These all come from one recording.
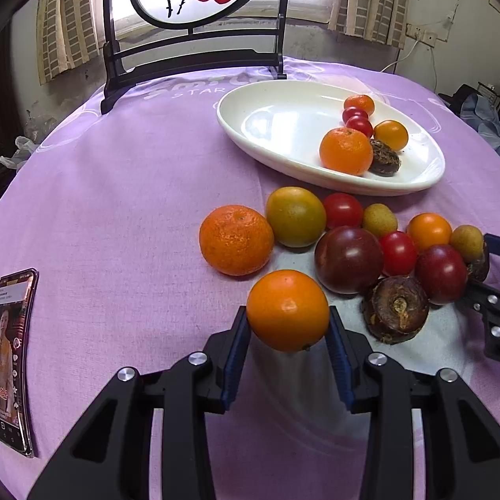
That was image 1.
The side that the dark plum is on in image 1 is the right.
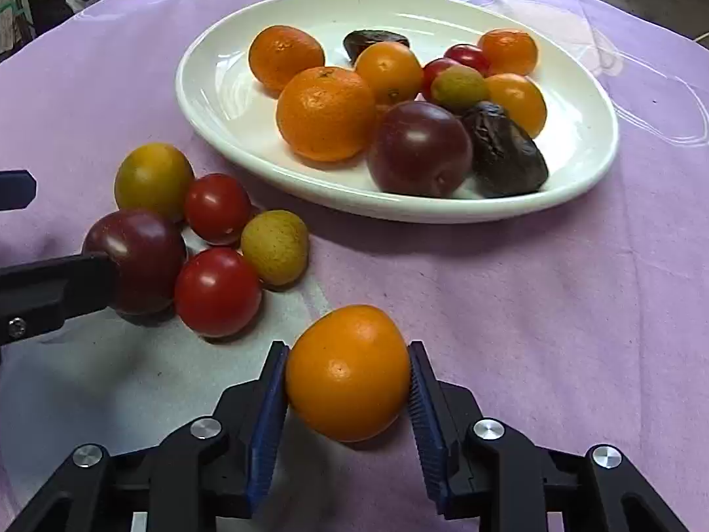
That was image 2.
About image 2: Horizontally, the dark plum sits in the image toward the left.
